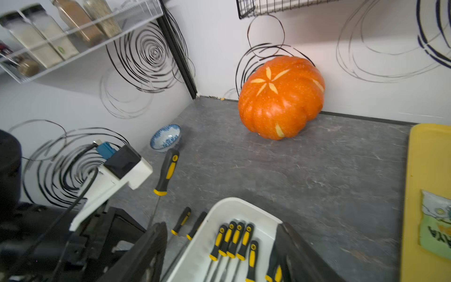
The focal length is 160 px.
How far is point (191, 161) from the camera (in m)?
0.519
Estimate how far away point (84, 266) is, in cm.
15.2
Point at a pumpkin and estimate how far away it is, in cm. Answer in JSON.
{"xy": [281, 101], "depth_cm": 37.4}
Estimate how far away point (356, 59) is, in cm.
39.5
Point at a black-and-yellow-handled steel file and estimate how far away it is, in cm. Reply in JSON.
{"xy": [254, 244], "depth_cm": 29.5}
